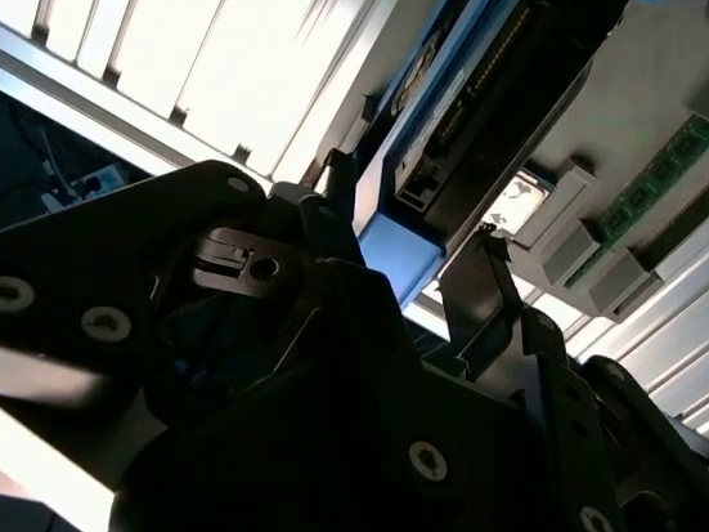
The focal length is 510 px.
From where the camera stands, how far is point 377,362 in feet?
0.250

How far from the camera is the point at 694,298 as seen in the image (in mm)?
314

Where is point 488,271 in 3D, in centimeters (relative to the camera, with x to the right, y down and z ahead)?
(3.5, 0.1, 13.5)

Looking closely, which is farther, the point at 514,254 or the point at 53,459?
the point at 514,254

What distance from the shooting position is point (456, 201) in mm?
127

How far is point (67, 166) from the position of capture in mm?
1193

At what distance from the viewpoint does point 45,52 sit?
0.265 meters

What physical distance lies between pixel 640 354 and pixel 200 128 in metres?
0.317

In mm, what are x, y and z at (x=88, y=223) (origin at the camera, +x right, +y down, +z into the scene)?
(-42, -7, 80)

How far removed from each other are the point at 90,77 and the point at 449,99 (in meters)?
0.231

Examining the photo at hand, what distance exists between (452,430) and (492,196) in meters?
0.072

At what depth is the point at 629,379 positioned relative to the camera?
0.113m

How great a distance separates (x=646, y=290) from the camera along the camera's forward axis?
280mm

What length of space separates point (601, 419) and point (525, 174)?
0.180 m

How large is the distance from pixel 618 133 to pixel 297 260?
0.224m

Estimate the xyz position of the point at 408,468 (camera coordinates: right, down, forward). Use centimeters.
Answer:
(0.7, 2.5, 6.3)

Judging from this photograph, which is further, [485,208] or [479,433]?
[485,208]

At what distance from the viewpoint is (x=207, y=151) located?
29.0 centimetres

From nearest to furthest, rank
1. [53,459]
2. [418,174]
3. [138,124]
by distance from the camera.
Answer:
[53,459] → [418,174] → [138,124]

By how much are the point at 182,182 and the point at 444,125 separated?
62 mm

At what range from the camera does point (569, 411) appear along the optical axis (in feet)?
0.280

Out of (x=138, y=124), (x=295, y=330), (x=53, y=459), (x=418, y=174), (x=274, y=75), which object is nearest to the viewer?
(x=53, y=459)
